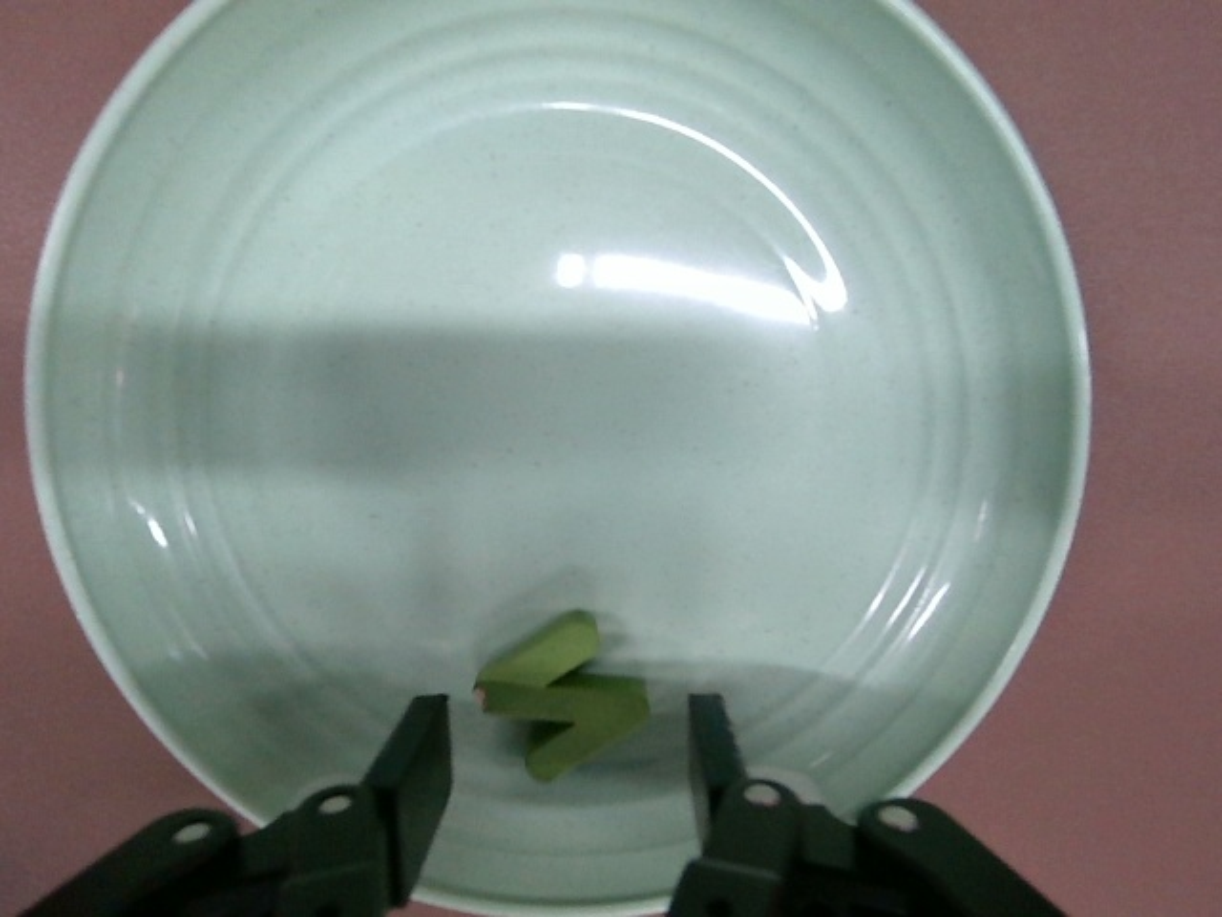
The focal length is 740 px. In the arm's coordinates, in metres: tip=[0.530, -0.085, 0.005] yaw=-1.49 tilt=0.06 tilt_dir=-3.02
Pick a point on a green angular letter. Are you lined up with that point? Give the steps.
Green angular letter: pixel (566, 694)
Where the gripper would land: (566, 730)
Error right in the image ≈ 0.001 m
Error up in the image ≈ 0.009 m
Image right, in the arm's axes = (cos(yaw), sin(yaw)) = (cos(-1.49), sin(-1.49)) = (0.081, -0.997)
Image up, in the arm's axes = (-sin(yaw), cos(yaw)) = (0.997, 0.081)
Move = error right × image right + error up × image up = 0.001 × (0.081, -0.997) + 0.009 × (0.997, 0.081) = (0.009, 0.000) m
New position = tip + move = (0.530, -0.085) + (0.009, 0.000) = (0.539, -0.085) m
Distance to move = √(0.009² + 0.000²) = 0.009 m
Lined up (within 0.02 m)? 0.009 < 0.02, so yes
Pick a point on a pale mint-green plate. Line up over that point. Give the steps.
Pale mint-green plate: pixel (573, 383)
Where the gripper would land: (566, 730)
Error right in the image ≈ 0.003 m
Error up in the image ≈ 0.076 m
Image right, in the arm's axes = (cos(yaw), sin(yaw)) = (cos(-1.49), sin(-1.49)) = (0.081, -0.997)
Image up, in the arm's axes = (-sin(yaw), cos(yaw)) = (0.997, 0.081)
Move = error right × image right + error up × image up = 0.003 × (0.081, -0.997) + 0.076 × (0.997, 0.081) = (0.076, 0.003) m
New position = tip + move = (0.530, -0.085) + (0.076, 0.003) = (0.606, -0.082) m
Distance to move = √(0.076² + 0.003²) = 0.076 m
Lined up before the move (within 0.02 m)? 0.076 ≥ 0.02, so no
